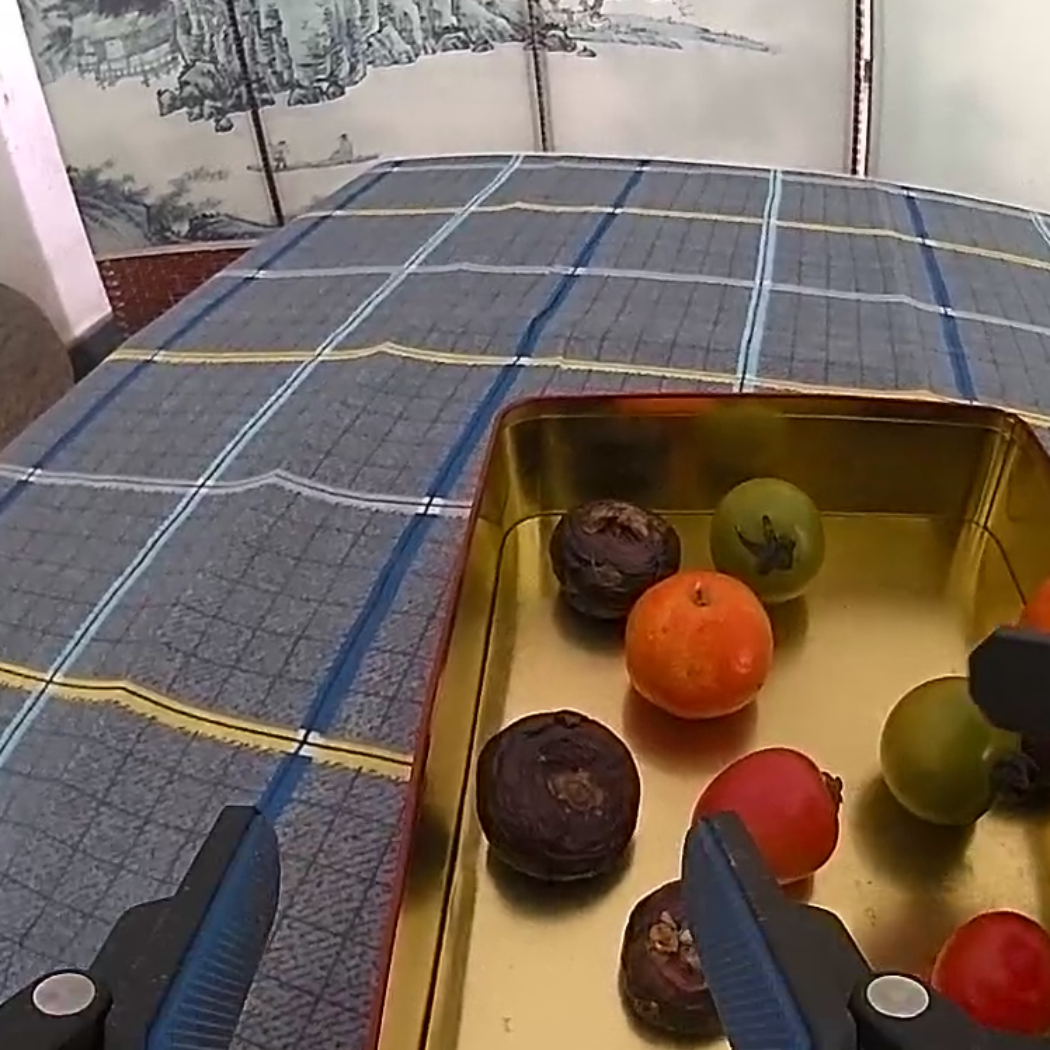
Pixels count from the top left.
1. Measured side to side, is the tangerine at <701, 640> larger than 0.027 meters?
yes
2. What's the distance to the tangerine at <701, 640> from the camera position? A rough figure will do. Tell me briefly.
Approximately 0.21 meters.
